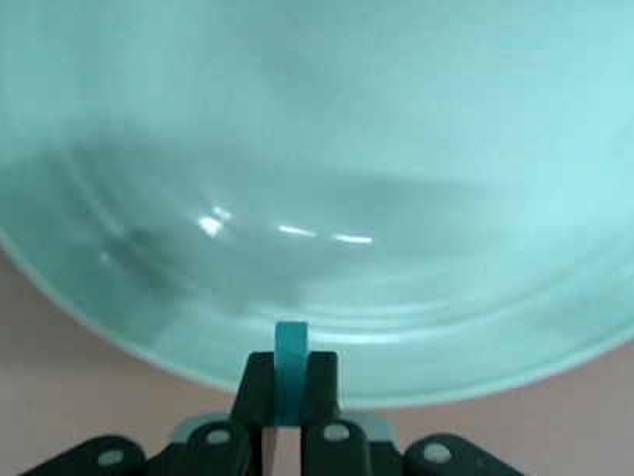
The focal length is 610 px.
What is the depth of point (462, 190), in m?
0.168
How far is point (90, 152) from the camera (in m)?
0.149
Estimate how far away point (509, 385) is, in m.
0.189
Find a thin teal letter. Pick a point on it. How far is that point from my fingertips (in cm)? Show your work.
Where the fingertips would meet: pixel (290, 386), depth ≈ 16.4 cm
Thin teal letter: pixel (288, 353), depth ≈ 15.0 cm
Ahead = object depth − fingertip depth = 15.0 − 16.4 = -1.4 cm
Right of the fingertips ≈ 0.0 cm
Down from the fingertips ≈ -1.4 cm
Straight-line distance = √(ahead² + right² + down²) = √((-1.4)² + 0.0² + (-1.4)²) = 2.0 cm
